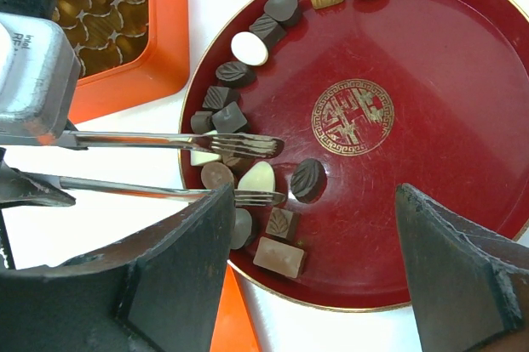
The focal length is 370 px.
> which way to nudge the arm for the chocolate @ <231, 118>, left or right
Left.
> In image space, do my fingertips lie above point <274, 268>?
Yes.
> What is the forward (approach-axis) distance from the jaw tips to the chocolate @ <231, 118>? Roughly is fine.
6 inches.
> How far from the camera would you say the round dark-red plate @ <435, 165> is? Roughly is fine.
11 inches.
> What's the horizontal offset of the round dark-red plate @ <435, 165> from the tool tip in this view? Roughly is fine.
Right: 4 inches.
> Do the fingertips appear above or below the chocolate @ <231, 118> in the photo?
Below.
